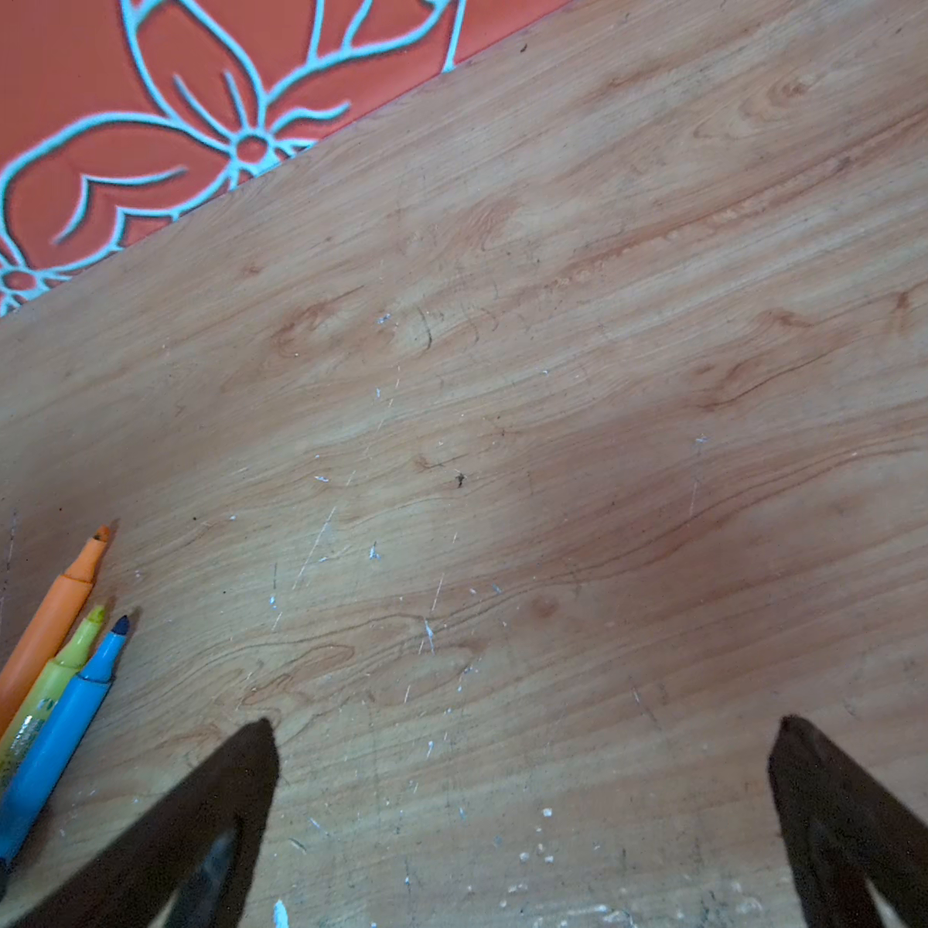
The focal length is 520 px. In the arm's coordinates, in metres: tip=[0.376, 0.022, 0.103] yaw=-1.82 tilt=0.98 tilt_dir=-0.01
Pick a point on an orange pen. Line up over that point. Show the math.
Orange pen: at (70, 591)
Where the gripper would land: (611, 740)
Gap right in the image ~ -0.264 m
Gap up in the image ~ 0.063 m
Image right, in the arm's axes = (cos(yaw), sin(yaw)) = (cos(-1.82), sin(-1.82)) = (-0.247, -0.969)
Image up, in the arm's axes = (-sin(yaw), cos(yaw)) = (0.969, -0.247)
Move = gap right * image right + gap up * image up = -0.264 * (-0.247, -0.969) + 0.063 * (0.969, -0.247) = (0.126, 0.240) m
New position = tip + move = (0.376, 0.022) + (0.126, 0.240) = (0.502, 0.262) m
Length of the move = sqrt(0.126**2 + 0.240**2) = 0.271 m
Lined up before the move (within 0.02 m)? 0.271 >= 0.02, so no
